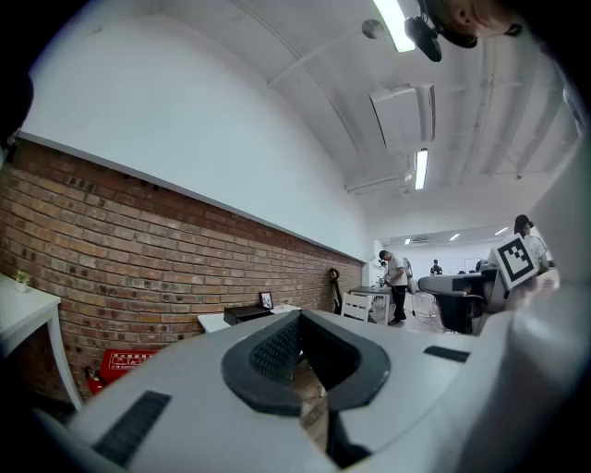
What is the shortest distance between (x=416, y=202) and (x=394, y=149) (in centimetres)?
239.5

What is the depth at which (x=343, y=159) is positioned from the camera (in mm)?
2380

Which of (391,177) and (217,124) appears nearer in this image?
(217,124)

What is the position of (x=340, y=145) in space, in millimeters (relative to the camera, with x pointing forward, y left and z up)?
(2081, -748, 1590)

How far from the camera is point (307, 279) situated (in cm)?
157.7

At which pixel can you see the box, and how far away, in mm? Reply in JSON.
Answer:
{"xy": [245, 314], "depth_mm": 676}

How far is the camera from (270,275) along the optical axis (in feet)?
3.783

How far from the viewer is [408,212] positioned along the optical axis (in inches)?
124.74

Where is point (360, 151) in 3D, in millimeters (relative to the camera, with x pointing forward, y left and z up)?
(2160, -1158, 1578)

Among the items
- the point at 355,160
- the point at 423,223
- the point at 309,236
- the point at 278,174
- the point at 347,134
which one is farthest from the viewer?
the point at 423,223

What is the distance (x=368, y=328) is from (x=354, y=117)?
2481 mm

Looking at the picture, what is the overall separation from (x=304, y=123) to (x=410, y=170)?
1.984 metres

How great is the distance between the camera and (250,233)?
1054 millimetres

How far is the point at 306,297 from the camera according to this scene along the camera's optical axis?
1.508 meters

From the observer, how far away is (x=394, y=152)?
1.612 meters

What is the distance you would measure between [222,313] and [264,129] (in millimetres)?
1515

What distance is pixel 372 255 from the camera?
3.769 metres

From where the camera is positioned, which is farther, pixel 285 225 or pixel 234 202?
pixel 285 225
